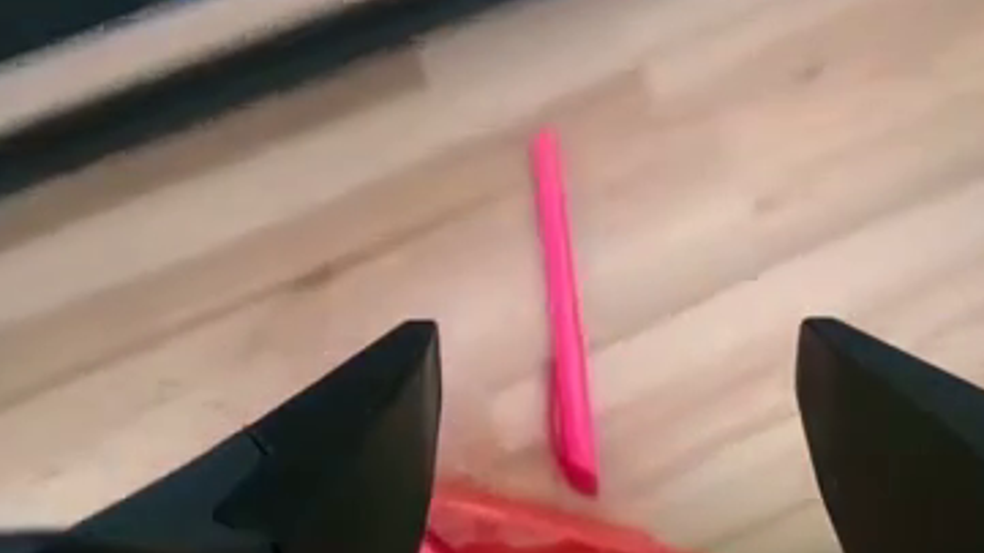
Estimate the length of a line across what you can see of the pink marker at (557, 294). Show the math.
Real size ≈ 13.7 cm
Edges: (542, 132), (577, 492)
Apparent size = √((577 - 542)² + (492 - 132)²) = 362 px
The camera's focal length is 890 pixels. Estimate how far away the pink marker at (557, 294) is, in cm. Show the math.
Depth = focal length · real size / apparent size = 890 · 13.7 / 362 = 33.7 cm
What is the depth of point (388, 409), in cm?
7.9
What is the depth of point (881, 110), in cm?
35.8
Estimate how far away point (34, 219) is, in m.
0.306
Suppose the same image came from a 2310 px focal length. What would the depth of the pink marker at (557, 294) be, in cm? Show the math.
Depth = focal length · real size / apparent size = 2310 · 13.7 / 362 = 87.4 cm
